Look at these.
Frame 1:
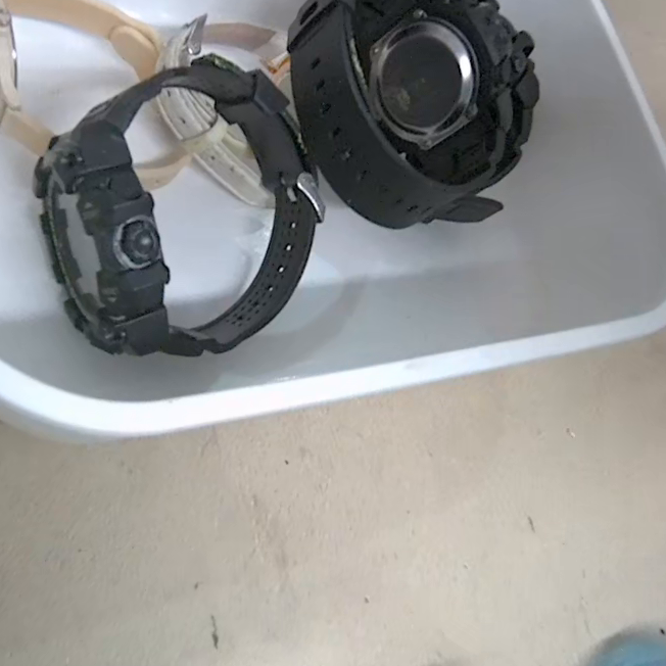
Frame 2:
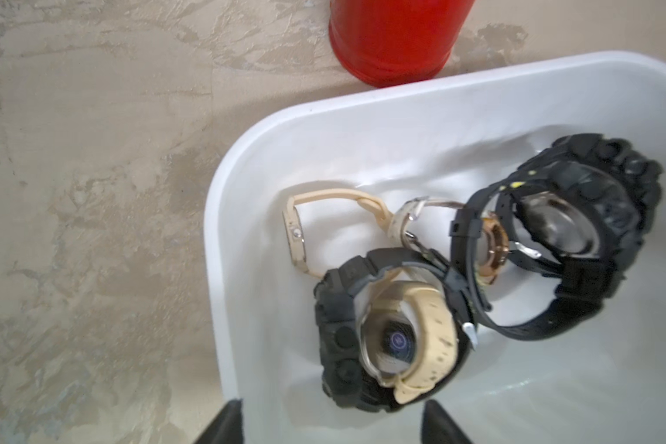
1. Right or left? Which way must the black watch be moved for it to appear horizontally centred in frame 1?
Right.
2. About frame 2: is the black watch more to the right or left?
Right.
